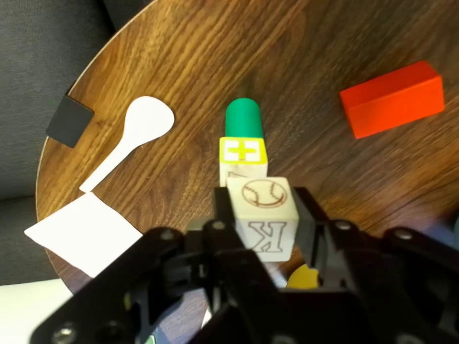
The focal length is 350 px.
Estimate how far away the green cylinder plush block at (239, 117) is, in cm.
26.8
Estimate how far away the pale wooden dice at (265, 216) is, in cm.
16.5
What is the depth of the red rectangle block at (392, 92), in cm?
25.1
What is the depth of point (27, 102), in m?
1.029
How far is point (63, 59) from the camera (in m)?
0.956
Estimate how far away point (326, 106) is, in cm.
28.2
